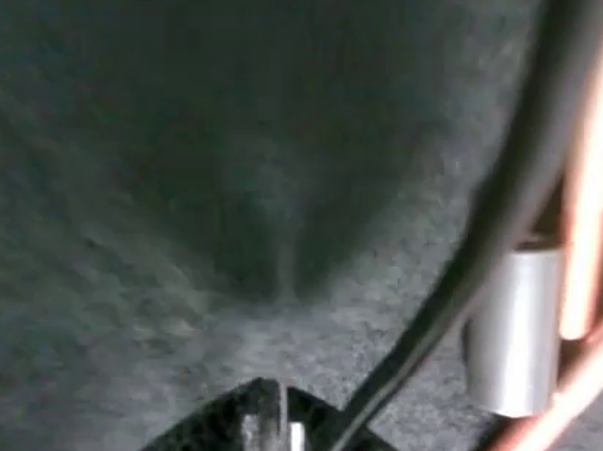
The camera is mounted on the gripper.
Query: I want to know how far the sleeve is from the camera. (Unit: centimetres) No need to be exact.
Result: 13
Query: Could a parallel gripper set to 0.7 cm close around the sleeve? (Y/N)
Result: N
